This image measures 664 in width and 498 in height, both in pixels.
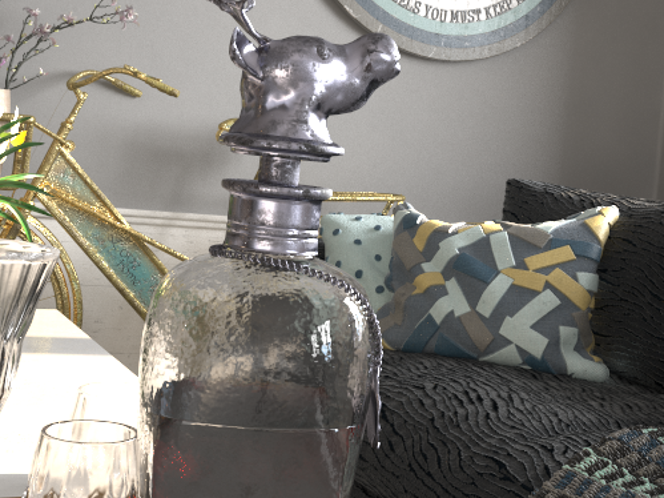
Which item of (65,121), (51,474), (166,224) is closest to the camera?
(51,474)

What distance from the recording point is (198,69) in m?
3.35

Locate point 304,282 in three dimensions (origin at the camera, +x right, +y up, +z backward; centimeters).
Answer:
(-2, -2, -72)

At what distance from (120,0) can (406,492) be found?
5.94ft

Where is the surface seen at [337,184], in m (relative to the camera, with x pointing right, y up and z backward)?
(0.02, 0.20, -3.56)

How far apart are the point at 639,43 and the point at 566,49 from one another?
307mm

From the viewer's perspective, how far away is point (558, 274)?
239cm

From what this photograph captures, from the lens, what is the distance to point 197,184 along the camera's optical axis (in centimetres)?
339

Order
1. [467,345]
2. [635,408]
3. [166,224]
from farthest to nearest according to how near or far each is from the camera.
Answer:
[166,224] → [467,345] → [635,408]

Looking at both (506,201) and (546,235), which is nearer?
(546,235)

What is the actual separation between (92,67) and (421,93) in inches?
39.7

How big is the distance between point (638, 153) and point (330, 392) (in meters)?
3.47

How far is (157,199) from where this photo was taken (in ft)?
11.0

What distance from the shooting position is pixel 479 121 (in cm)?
373

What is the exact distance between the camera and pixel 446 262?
8.15ft

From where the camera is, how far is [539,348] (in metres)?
2.35

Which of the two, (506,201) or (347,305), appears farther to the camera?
(506,201)

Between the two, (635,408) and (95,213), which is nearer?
(635,408)

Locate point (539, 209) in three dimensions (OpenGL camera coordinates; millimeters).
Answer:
(490, 92, -2760)

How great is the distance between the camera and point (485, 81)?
3.72 m

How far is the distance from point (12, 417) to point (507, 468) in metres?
0.83

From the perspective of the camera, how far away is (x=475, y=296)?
2.43 meters

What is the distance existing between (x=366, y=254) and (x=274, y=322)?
2.03 metres
